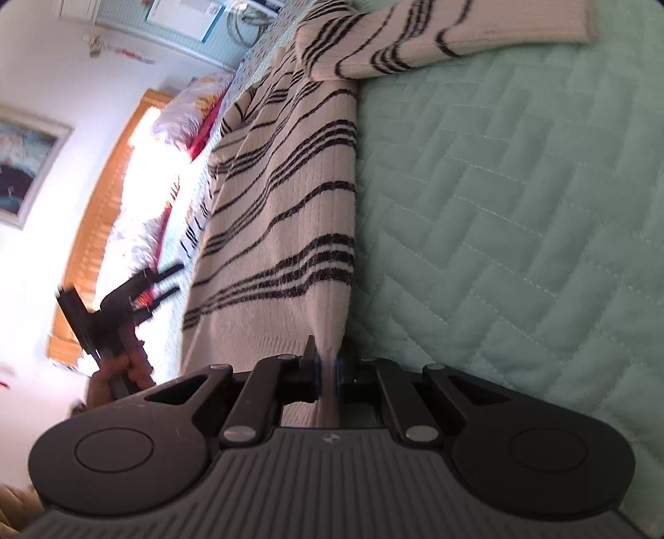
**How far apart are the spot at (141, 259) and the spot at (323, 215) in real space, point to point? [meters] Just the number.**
1.120

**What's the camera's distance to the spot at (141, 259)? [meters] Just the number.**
1.016

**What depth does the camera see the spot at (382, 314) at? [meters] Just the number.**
0.136

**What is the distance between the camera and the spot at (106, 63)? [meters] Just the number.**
1.470

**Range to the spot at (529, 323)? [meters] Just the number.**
0.080

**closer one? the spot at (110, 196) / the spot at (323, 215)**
spot at (323, 215)

